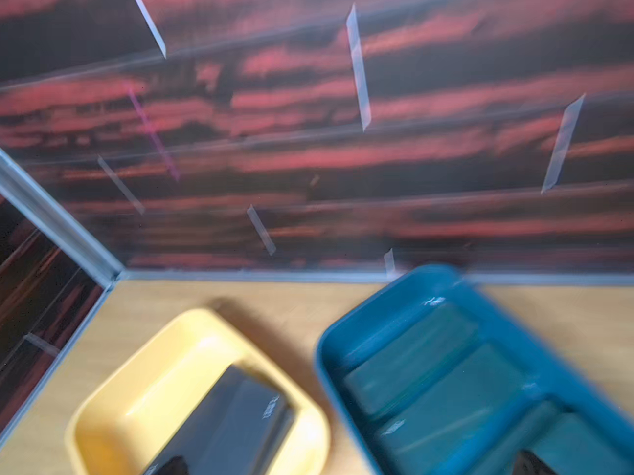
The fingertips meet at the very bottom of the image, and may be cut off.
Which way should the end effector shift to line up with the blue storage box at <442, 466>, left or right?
right
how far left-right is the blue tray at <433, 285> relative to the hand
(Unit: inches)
right by 5.3
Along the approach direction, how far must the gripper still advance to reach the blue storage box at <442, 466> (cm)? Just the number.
19.7
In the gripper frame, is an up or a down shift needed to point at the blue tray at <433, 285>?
down
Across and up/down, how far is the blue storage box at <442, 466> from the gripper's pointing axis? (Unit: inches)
right by 4.4, down by 10.5
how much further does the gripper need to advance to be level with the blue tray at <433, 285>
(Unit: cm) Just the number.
40.1
